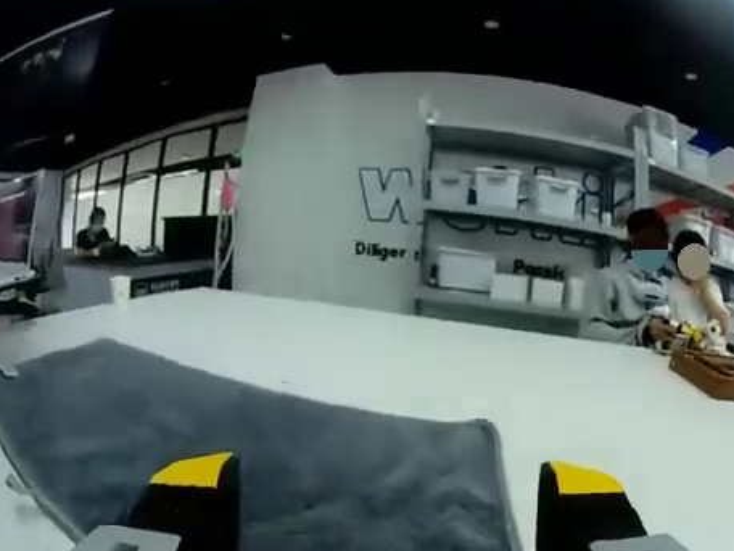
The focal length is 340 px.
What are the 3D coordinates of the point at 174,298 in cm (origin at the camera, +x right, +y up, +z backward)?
(-65.5, -6.5, -102.8)

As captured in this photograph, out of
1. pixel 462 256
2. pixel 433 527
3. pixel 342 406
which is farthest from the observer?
pixel 462 256

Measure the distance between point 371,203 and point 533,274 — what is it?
56.85 inches

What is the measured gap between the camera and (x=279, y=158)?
9.488 ft

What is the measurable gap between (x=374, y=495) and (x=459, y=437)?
0.138 metres

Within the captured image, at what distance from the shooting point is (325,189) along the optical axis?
112.69 inches

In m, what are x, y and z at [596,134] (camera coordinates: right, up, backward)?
(1.933, 1.272, -2.261)

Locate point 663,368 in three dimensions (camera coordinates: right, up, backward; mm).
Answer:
(791, -222, -624)

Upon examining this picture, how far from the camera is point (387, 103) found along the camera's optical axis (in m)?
2.719

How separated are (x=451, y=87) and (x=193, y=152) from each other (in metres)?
3.303

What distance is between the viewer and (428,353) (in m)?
0.678

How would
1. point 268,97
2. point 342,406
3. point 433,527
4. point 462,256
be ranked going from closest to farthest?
point 433,527, point 342,406, point 462,256, point 268,97

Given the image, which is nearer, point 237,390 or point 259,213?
point 237,390

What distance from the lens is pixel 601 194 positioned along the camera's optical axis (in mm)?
2256

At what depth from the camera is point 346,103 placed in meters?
2.803

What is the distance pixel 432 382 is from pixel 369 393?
0.116m

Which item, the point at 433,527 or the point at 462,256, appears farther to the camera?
the point at 462,256

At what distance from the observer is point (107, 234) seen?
269.8 cm

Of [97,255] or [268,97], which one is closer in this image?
[97,255]

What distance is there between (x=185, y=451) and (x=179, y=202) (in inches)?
181.00

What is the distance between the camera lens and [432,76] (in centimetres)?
260.7

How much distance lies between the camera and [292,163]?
2878mm

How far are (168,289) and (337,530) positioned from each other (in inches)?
108.92
